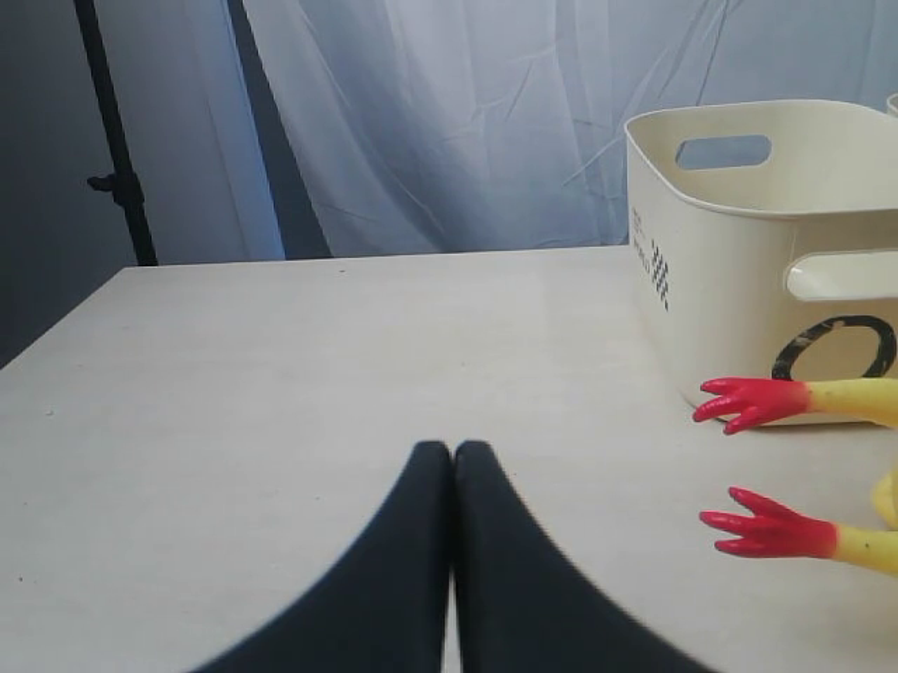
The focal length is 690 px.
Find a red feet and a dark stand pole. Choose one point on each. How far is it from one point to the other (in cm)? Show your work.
Red feet: at (778, 532), depth ≈ 24.8 cm
Dark stand pole: at (122, 182), depth ≈ 78.5 cm
Gap across the image ≈ 53.0 cm
Depth gap = 78.5 - 24.8 = 53.7 cm
Distance = √(gap across the image² + depth gap²) = √(53.0² + 53.7²) = 75.4 cm
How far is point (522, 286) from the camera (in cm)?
62.1
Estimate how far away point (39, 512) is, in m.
0.414
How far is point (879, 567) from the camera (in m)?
0.245
